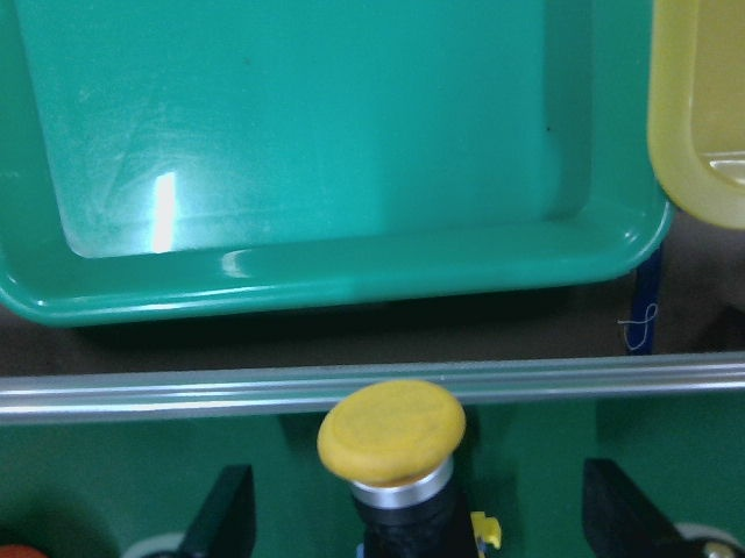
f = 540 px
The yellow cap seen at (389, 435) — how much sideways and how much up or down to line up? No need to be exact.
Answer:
Left by 0.01 m, up by 0.02 m.
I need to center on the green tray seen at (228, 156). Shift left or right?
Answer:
Left.
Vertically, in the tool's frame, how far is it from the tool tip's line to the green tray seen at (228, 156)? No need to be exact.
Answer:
Up by 0.10 m.
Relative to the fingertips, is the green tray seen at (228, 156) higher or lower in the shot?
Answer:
Higher.
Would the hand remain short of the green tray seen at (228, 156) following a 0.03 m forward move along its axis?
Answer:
Yep.
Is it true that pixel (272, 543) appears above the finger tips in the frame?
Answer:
Nope.
